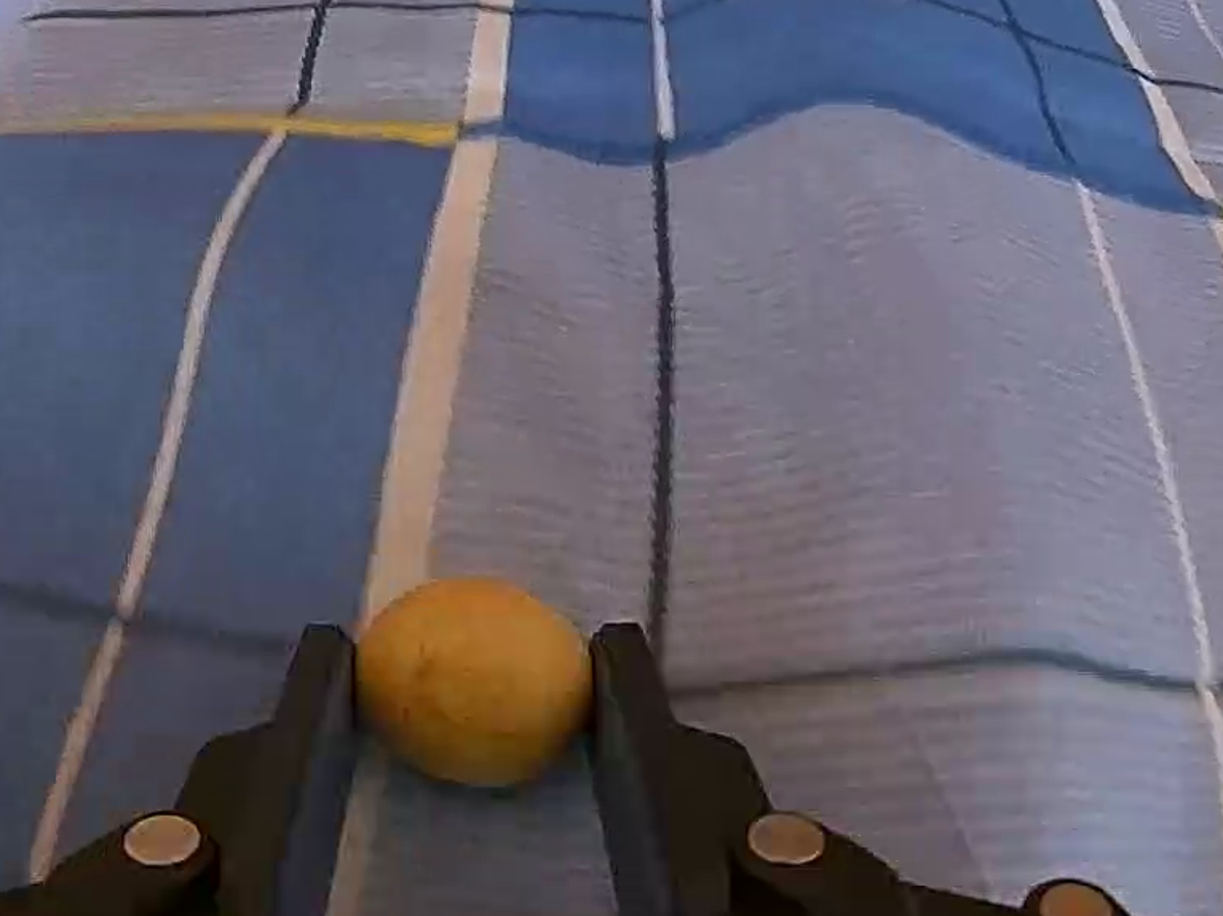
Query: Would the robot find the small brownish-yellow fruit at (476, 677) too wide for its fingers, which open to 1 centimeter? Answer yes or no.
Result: yes
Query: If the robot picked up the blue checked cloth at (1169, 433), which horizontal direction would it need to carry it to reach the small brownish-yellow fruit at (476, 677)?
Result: left
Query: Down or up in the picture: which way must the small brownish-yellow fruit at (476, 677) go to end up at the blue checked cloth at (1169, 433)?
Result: up
